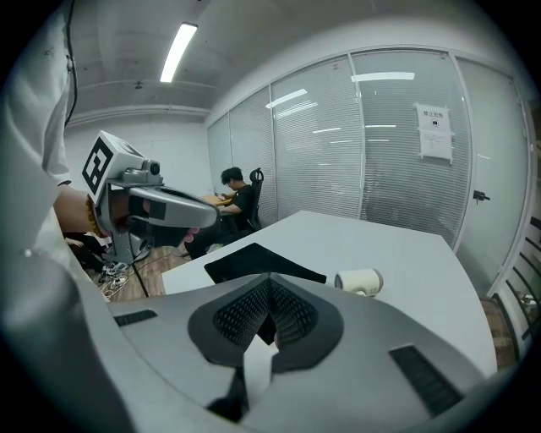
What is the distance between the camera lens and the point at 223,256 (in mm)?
479

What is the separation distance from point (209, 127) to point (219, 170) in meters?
1.20

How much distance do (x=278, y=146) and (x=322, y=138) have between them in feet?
1.94

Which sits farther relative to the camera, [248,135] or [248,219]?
[248,135]

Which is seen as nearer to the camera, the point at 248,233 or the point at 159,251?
the point at 248,233

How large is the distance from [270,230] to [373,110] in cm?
137.7

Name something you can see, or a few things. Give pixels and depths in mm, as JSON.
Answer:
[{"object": "hair dryer", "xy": [359, 281], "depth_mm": 246}, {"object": "bag", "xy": [262, 264], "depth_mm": 431}]

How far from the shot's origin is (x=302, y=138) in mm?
1339

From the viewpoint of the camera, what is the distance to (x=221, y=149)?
246.3cm

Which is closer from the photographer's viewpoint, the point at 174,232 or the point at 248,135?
the point at 174,232

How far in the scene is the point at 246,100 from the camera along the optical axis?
5.582ft

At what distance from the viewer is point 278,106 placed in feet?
4.58

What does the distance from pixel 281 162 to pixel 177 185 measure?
99.75 inches

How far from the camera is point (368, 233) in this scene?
0.57 metres

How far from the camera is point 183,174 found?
265.7 centimetres

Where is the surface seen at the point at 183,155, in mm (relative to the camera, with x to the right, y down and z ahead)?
(-2107, -1394, 2574)

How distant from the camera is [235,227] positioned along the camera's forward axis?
1256 mm

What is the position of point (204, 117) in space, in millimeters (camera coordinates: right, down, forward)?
(-1733, -2505, 2698)
